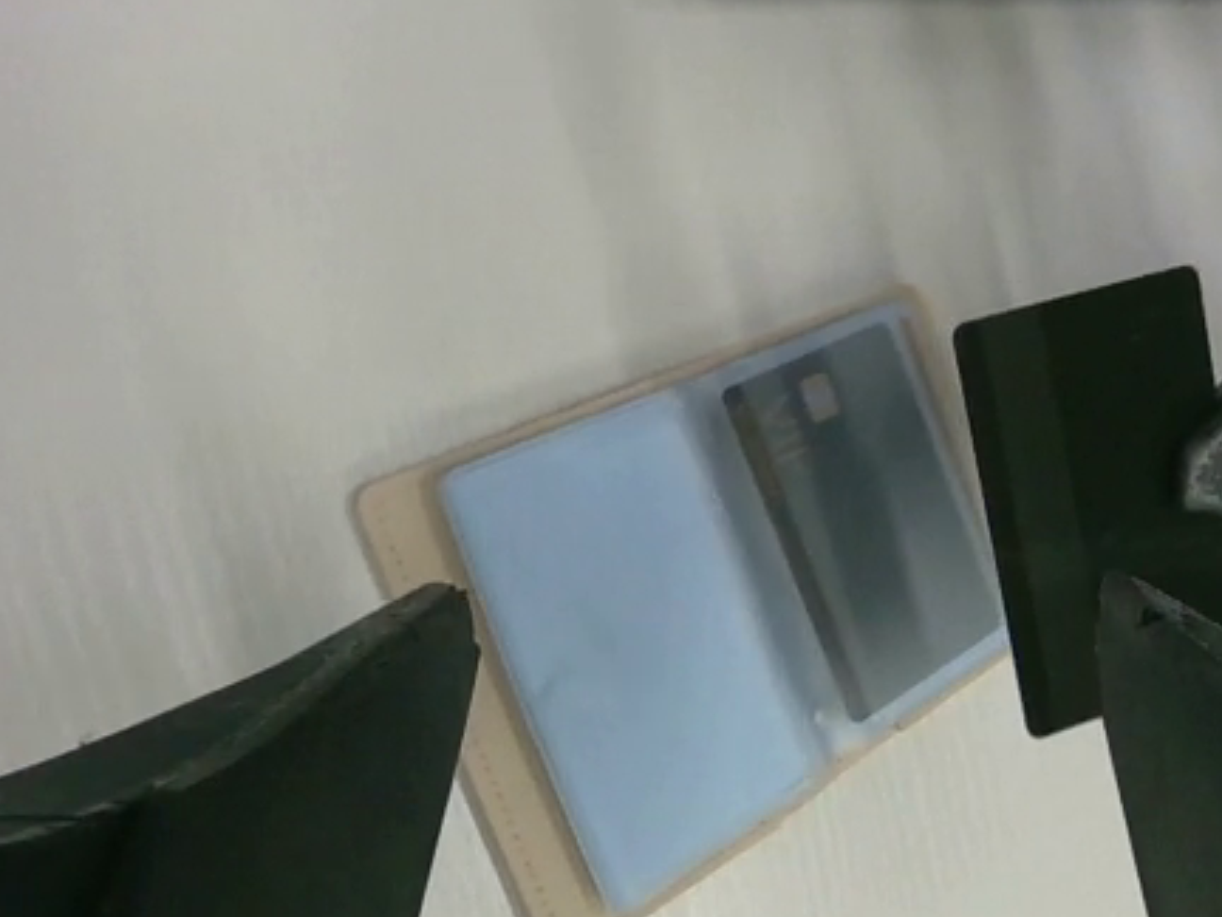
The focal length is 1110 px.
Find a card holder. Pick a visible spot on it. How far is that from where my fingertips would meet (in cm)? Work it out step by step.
Where the fingertips would meet: pixel (779, 608), depth ≈ 14.9 cm
Card holder: pixel (722, 564), depth ≈ 24.8 cm
Ahead = object depth - fingertip depth = 24.8 - 14.9 = 9.9 cm
Right of the fingertips ≈ -1.2 cm
Down from the fingertips ≈ 0.3 cm
Straight-line distance = √(ahead² + right² + down²) = √(9.9² + (-1.2)² + 0.3²) = 10.0 cm
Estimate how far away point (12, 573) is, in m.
0.180
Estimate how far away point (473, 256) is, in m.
0.231
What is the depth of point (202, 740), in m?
0.090
